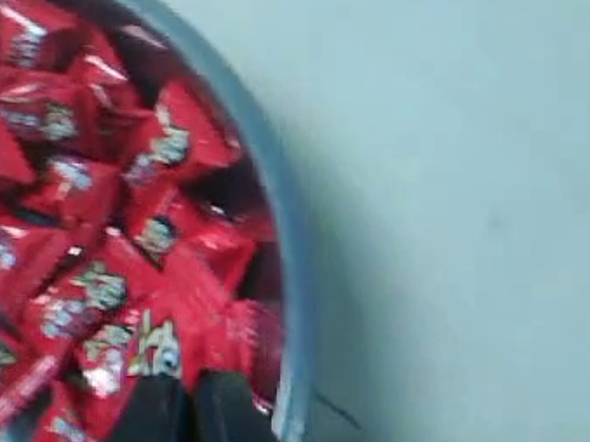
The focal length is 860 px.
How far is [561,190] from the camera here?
272 millimetres

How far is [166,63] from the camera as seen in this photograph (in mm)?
239

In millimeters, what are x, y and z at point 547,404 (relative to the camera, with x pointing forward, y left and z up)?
(259, -71, -52)

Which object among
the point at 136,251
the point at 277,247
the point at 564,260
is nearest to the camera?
the point at 277,247

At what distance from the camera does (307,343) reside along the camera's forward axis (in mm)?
219

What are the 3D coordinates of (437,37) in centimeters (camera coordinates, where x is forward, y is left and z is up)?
(27.9, -4.5, 5.8)

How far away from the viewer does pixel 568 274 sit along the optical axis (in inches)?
10.50

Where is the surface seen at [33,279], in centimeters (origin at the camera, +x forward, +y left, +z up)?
(23.5, 7.3, -1.6)

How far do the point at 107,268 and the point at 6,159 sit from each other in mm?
43

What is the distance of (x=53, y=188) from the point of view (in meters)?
0.24

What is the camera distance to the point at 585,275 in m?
0.27

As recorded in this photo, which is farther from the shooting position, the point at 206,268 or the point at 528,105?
the point at 528,105

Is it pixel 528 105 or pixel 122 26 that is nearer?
pixel 122 26

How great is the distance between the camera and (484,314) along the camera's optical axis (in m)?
0.26

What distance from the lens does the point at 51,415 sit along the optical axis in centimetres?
23.2

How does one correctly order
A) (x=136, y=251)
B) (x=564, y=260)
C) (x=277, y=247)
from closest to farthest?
(x=277, y=247) → (x=136, y=251) → (x=564, y=260)

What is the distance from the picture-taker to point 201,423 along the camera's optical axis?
3.94 inches

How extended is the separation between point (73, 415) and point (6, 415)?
20 mm

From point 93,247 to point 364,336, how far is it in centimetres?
8.4

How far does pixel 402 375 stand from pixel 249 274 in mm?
55

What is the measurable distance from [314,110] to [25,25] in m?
0.09

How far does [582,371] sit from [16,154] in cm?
17.5

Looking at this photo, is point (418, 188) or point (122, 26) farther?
point (418, 188)
